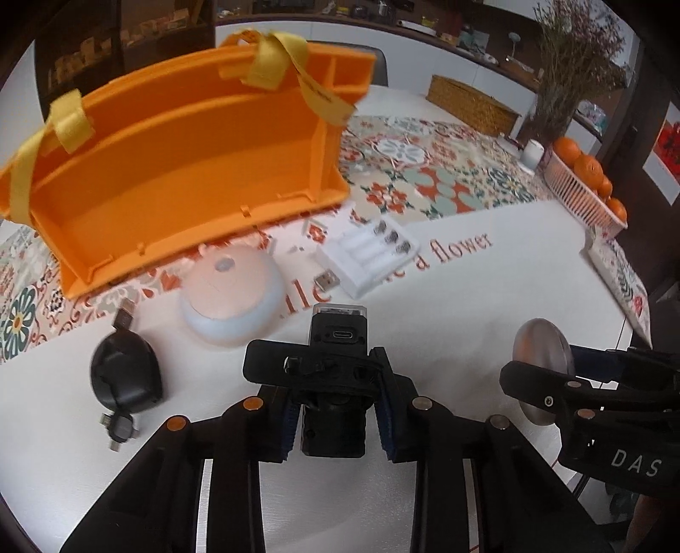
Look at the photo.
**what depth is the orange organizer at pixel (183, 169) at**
about 14.3 centimetres

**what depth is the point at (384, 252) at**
about 20.8 centimetres

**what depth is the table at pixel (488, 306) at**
about 20.1 centimetres

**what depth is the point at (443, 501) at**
about 4.0 centimetres

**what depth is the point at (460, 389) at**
about 15.8 centimetres

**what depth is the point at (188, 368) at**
about 14.4 centimetres

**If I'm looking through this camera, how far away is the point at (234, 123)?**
about 13.4 centimetres

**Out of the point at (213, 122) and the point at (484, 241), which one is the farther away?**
the point at (484, 241)

